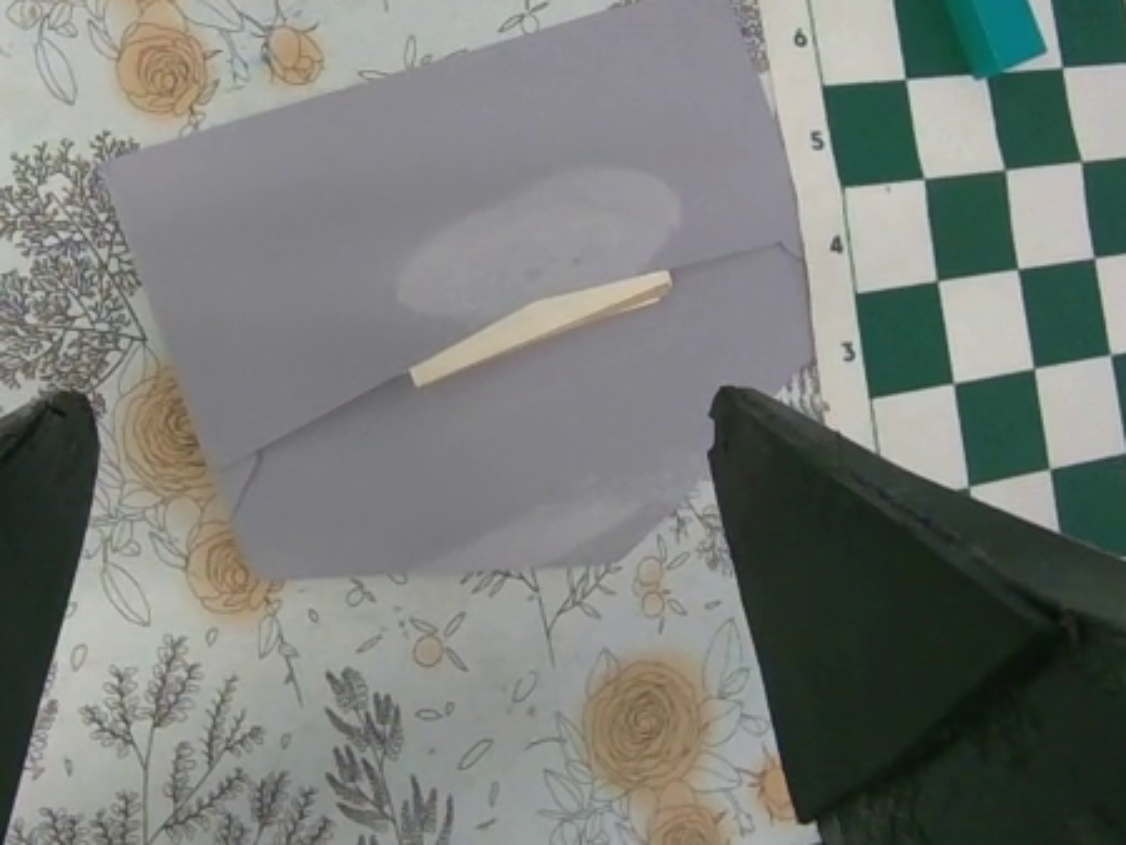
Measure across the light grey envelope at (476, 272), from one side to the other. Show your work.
True span: about 16.2 cm
Edges: (415, 67), (563, 562)
Span in pixels = sqrt((563 - 415)^2 + (562 - 67)^2) = 517 px
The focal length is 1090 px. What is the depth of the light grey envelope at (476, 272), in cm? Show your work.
Distance = focal length * true span / span in pixels = 1090 * 16.2 / 517 = 34.2 cm
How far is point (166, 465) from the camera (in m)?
0.311
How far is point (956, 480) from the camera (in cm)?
38.3
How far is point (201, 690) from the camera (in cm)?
30.8
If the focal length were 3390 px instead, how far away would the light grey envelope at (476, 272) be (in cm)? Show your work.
Distance = focal length * true span / span in pixels = 3390 * 16.2 / 517 = 106.2 cm
